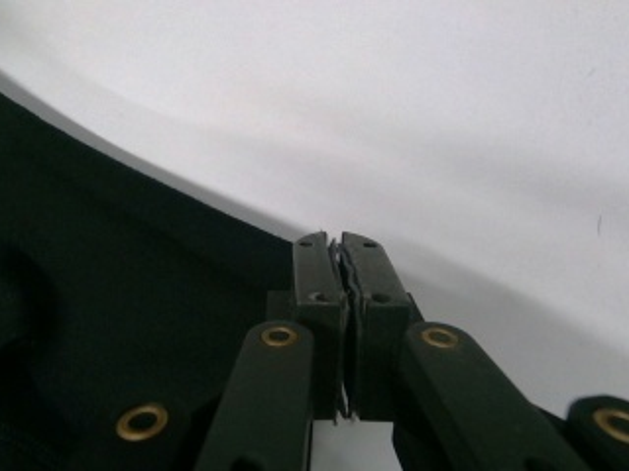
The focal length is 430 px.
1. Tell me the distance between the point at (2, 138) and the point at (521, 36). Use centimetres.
26.2 cm
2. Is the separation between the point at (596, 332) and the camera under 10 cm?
no
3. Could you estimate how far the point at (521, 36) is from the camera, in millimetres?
182 mm
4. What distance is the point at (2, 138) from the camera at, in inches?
8.8 in
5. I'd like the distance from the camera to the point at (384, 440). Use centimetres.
13.1 cm
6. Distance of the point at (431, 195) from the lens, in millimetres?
161 mm
